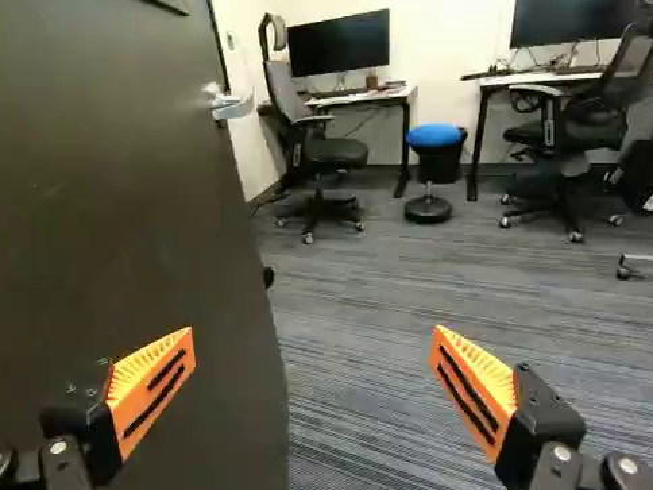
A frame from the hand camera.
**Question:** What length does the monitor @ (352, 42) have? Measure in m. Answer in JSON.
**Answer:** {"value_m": 0.76}

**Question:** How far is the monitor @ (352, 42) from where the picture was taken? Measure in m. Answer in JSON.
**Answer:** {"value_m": 2.38}

